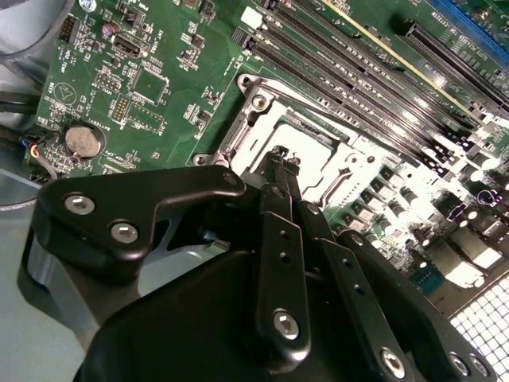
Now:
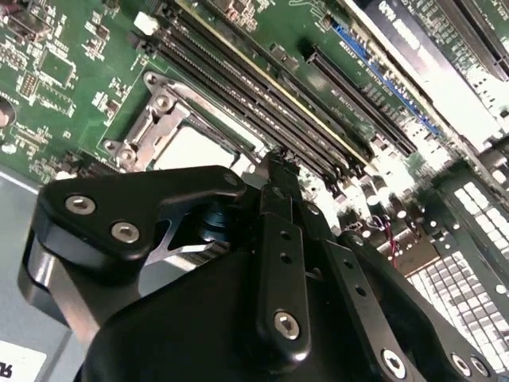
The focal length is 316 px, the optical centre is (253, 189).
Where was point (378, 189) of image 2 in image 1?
[481, 163]
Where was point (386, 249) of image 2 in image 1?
[497, 228]
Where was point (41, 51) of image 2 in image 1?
[136, 70]
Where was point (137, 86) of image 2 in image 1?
[231, 91]
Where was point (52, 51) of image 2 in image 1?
[146, 69]
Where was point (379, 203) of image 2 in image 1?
[480, 180]
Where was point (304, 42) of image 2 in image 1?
[396, 19]
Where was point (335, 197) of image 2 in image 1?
[442, 176]
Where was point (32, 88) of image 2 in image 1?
[124, 111]
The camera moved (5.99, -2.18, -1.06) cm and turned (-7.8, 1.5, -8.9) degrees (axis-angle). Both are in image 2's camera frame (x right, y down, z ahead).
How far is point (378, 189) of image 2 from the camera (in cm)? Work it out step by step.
Match in image 1: (481, 163)
Lens distortion: small
Without the rotation = (481, 163) rotated by (7.8, -1.5, 8.9) degrees = (476, 155)
Disparity in x = 476 - 378 = 98 px
Pixels from centre = 476 - 253 = 223 px
Depth = (focal length * move right - pixels from centre * move ahead) / disparity = (316 * 5.99 - 223 * (-1.06)) / 98 = (1892.84 - (-236.38)) / 98 = 2129.22 / 98 = 21.7 cm
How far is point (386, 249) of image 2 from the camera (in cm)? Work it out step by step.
Match in image 1: (497, 228)
Lens distortion: small
Without the rotation = (497, 228) rotated by (7.8, -1.5, 8.9) degrees = (475, 220)
Disparity in x = 475 - 386 = 89 px
Pixels from centre = 475 - 253 = 222 px
Depth = (focal length * move right - pixels from centre * move ahead) / disparity = (316 * 5.99 - 222 * (-1.06)) / 89 = (1892.84 - (-235.32)) / 89 = 2128.16 / 89 = 23.9 cm
